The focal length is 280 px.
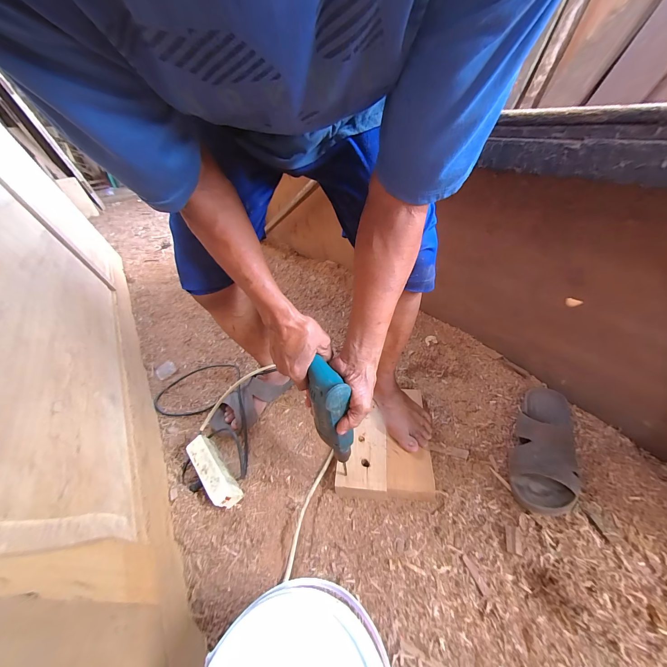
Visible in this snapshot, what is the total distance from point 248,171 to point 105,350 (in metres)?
0.624

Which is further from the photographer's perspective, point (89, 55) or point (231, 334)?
point (231, 334)

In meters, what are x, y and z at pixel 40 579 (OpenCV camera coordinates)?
(-0.275, 0.231, 0.266)

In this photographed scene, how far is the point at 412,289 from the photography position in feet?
1.491

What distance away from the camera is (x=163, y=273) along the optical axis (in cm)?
161.2

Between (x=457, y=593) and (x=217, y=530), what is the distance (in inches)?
15.86

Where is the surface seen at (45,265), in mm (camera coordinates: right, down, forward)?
(-795, -188, 783)

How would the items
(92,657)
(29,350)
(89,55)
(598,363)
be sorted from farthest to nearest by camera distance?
(598,363)
(29,350)
(92,657)
(89,55)

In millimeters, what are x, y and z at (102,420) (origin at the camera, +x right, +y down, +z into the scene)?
(-437, 164, 536)

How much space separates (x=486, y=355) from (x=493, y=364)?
0.116 feet

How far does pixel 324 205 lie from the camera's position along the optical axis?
119.3 centimetres

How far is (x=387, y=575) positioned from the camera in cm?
45.9

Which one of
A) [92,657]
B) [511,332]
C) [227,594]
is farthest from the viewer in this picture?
[511,332]

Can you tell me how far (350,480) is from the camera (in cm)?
57.7

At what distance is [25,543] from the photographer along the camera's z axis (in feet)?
0.952

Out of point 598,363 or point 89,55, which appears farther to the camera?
point 598,363

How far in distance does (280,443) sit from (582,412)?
2.315 ft

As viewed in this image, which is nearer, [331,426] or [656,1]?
[331,426]

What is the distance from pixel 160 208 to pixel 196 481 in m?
0.522

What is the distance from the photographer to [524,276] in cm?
65.8

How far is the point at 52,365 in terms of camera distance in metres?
0.512

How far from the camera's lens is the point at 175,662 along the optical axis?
32.8 centimetres

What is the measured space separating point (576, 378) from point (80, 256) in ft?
5.485
